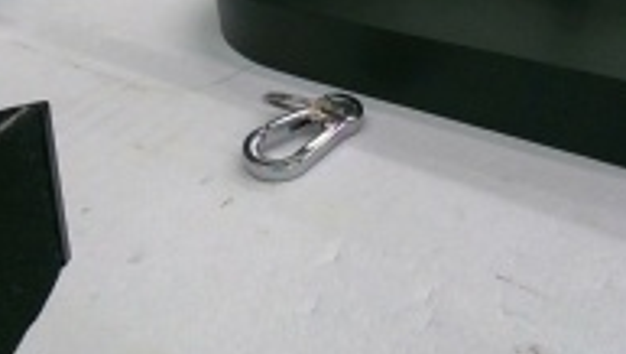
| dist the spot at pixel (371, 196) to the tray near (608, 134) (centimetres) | 7 |
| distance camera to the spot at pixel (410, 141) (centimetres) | 24 |
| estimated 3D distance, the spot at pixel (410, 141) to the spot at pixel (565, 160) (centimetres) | 5 |
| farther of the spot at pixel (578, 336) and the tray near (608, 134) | tray near (608, 134) |
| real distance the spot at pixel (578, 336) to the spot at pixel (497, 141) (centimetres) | 8 |
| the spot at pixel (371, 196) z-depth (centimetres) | 21 |
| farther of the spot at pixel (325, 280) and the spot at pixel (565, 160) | spot at pixel (565, 160) |
